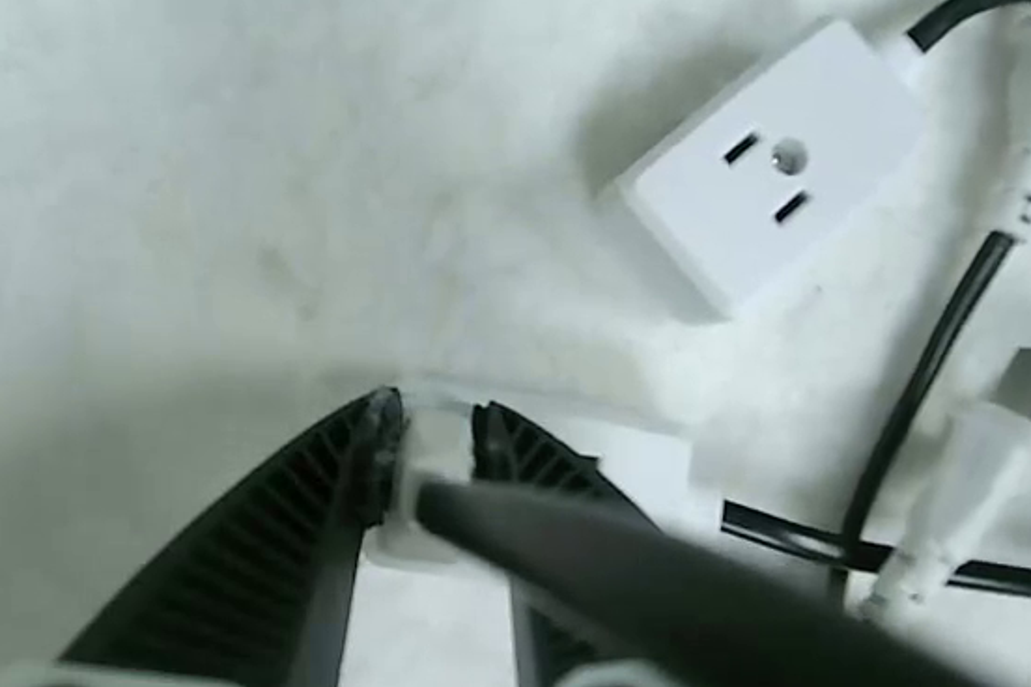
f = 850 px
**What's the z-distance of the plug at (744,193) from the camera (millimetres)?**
135 mm

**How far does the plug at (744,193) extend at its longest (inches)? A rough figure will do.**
2 in

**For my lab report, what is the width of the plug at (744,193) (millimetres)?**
29 mm

